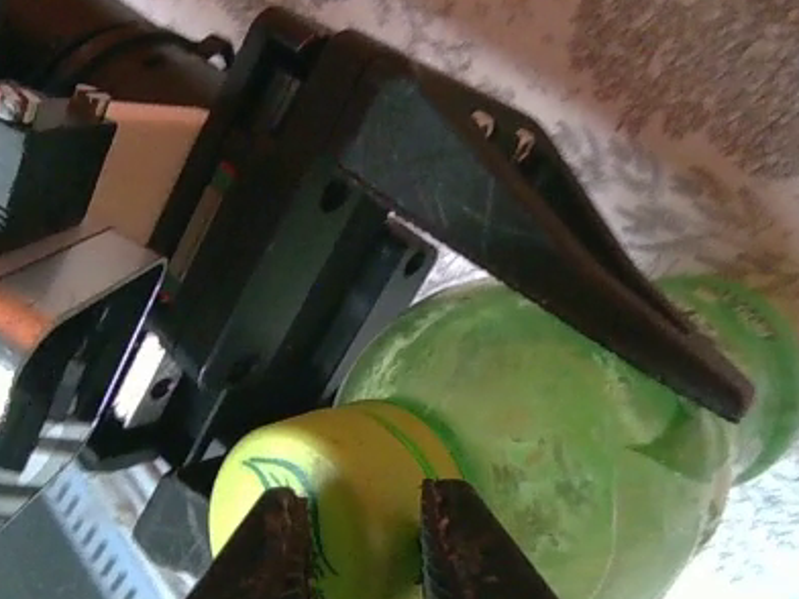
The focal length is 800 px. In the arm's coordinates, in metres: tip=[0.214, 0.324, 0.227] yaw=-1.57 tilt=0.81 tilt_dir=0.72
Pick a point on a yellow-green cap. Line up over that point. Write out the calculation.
Yellow-green cap: pixel (359, 459)
Where the gripper would land: (718, 401)
Error right in the image ≈ 0.000 m
Error up in the image ≈ 0.008 m, after correcting for the viewing angle (in raw pixels, the point is below the landing spot)
Image right, in the arm's axes = (cos(yaw), sin(yaw)) = (cos(-1.57), sin(-1.57)) = (0.001, -1.000)
Image up, in the arm's axes = (-sin(yaw), cos(yaw)) = (1.000, 0.001)
Move = error right × image right + error up × image up = 0.000 × (0.001, -1.000) + 0.008 × (1.000, 0.001) = (0.008, 0.000) m
Target = tip + move = (0.214, 0.324) + (0.008, 0.000) = (0.222, 0.324) m
Length of the move = √(0.008² + 0.000²) = 0.008 m
Lined up to begin with (within 0.02 m)? 0.008 < 0.02, so yes
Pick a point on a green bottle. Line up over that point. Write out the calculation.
Green bottle: pixel (604, 473)
Where the gripper would land: (718, 401)
Error right in the image ≈ 0.017 m, after correcting for the viewing angle (in raw pixels, the point is left of the landing spot)
Error up in the image ≈ 0.002 m
Image right, in the arm's axes = (cos(yaw), sin(yaw)) = (cos(-1.57), sin(-1.57)) = (0.001, -1.000)
Image up, in the arm's axes = (-sin(yaw), cos(yaw)) = (1.000, 0.001)
Move = error right × image right + error up × image up = 0.017 × (0.001, -1.000) + 0.002 × (1.000, 0.001) = (0.002, -0.017) m
Target = tip + move = (0.214, 0.324) + (0.002, -0.017) = (0.216, 0.307) m
Length of the move = √(0.002² + (-0.017)²) = 0.017 m
Lined up to begin with (within 0.02 m)? 0.017 < 0.02, so yes
